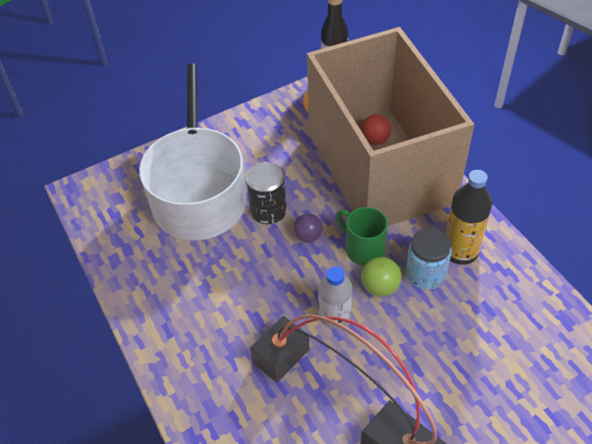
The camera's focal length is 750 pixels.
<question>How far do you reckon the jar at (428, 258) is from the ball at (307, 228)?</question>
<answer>Around 0.8 feet</answer>
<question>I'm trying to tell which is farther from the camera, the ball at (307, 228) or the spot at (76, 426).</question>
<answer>The spot at (76, 426)</answer>
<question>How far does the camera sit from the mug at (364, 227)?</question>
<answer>Around 4.8 feet</answer>
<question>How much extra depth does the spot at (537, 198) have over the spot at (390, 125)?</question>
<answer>Around 2.6 feet</answer>
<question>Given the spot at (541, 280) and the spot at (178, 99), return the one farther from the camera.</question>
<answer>The spot at (178, 99)</answer>
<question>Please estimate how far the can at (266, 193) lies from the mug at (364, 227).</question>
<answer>Around 0.7 feet</answer>
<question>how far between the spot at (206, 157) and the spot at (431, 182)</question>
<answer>Around 1.5 feet</answer>
